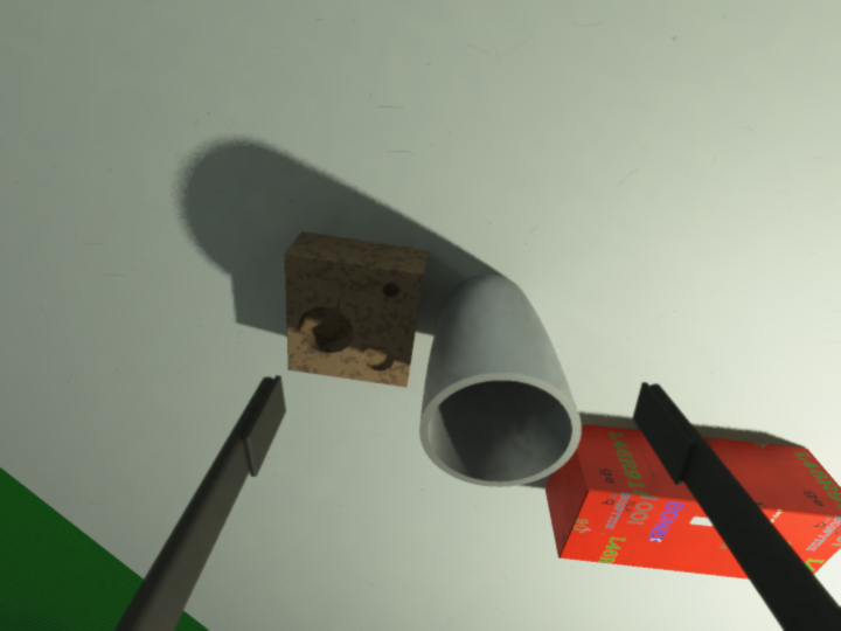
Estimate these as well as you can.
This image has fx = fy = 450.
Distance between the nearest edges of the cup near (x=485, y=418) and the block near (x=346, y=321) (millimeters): 10 mm
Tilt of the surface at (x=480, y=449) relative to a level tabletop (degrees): 89 degrees
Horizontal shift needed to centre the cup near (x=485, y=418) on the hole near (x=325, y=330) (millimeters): 89 mm
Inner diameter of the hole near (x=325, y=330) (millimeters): 30 mm
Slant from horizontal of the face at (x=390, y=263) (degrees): 89 degrees
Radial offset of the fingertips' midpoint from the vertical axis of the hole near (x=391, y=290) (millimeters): 43 mm
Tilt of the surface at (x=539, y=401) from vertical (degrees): 3 degrees
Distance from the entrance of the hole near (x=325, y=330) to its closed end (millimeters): 14 mm
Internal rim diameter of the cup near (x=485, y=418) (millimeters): 59 mm
